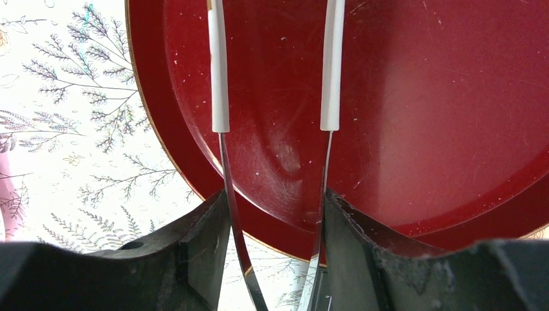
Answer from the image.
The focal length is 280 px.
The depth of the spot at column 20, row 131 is 221 mm.
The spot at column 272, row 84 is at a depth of 184 mm.
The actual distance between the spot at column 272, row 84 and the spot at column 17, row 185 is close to 243 mm.
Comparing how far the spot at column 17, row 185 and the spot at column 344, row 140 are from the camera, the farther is the spot at column 17, row 185.
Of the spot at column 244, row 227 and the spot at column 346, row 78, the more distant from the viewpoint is the spot at column 244, row 227.
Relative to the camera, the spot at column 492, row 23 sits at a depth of 158 mm.
